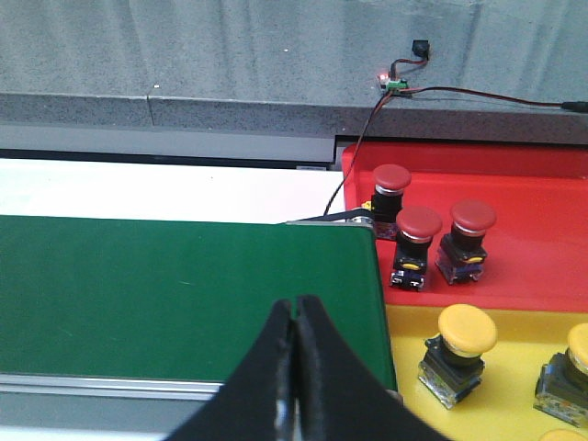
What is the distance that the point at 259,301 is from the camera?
1.081 ft

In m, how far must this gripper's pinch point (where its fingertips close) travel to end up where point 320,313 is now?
0.02

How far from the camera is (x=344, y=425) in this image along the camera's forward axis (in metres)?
0.06

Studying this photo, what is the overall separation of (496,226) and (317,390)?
0.47 m

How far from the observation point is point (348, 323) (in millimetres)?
315

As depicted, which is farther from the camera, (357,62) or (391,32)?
(391,32)

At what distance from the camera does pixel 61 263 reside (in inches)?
13.98

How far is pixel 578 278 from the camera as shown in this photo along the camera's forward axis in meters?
0.43

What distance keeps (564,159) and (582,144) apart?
0.082 ft

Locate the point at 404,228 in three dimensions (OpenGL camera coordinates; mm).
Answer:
(96, -15, -383)

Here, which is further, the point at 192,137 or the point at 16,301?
the point at 192,137

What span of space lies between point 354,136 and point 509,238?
0.20 metres

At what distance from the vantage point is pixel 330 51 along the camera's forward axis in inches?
25.13

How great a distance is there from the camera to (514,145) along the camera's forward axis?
546 millimetres

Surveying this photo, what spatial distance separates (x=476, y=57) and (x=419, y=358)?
0.45m

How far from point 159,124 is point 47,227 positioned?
0.654 ft

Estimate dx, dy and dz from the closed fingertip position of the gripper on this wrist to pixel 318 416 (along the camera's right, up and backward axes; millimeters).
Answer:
(1, 2, 51)

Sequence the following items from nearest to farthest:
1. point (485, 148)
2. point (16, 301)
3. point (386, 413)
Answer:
point (386, 413)
point (16, 301)
point (485, 148)

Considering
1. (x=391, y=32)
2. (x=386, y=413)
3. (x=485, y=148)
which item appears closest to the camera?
(x=386, y=413)

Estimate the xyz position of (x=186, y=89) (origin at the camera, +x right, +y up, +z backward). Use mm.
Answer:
(-123, 142, -537)

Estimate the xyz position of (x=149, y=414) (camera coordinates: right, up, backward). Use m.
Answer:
(-0.096, -0.138, -0.308)

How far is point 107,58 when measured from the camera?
1.983 ft

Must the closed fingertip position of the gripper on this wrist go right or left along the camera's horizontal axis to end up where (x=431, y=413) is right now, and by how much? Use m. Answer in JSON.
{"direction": "right", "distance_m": 0.100}

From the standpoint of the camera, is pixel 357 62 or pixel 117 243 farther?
pixel 357 62

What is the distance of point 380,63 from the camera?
60.5 centimetres

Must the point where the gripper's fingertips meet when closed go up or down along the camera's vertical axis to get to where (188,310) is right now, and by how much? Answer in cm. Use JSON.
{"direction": "down", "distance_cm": 3.9}

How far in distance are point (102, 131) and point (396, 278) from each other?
0.40 m
